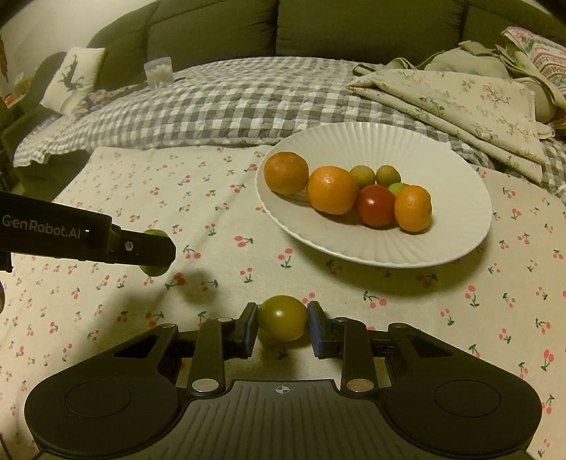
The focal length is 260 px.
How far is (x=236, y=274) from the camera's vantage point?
0.673 ft

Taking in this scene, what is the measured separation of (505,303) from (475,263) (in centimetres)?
4.6

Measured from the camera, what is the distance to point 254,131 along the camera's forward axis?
0.331 meters

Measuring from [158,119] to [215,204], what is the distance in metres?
0.253

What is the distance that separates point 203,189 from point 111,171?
232 mm

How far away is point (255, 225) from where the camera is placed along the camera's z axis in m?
0.241

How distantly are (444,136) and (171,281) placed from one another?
34.5 cm

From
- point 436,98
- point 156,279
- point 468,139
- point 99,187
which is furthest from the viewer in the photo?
point 99,187

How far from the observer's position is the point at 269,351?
161 millimetres

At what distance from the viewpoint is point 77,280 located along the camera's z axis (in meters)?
0.218

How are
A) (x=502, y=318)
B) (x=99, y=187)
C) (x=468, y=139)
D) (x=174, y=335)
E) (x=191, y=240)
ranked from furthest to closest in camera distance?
(x=99, y=187), (x=468, y=139), (x=191, y=240), (x=502, y=318), (x=174, y=335)

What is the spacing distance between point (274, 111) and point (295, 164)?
0.581ft

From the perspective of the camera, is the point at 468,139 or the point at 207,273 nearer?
the point at 207,273

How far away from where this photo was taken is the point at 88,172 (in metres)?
0.392

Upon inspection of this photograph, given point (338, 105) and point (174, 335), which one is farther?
point (338, 105)

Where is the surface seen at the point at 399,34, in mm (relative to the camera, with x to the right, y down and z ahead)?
(319, -584, 502)

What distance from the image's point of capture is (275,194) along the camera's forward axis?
0.710 ft

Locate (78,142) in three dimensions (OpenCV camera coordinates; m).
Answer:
(-0.502, -0.251, 0.463)

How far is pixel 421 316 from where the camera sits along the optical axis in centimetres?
16.2

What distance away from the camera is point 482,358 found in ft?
0.428

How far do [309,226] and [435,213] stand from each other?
0.386ft

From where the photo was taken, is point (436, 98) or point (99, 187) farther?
point (99, 187)

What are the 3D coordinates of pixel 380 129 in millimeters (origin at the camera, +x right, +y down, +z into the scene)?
(115, -137, 277)
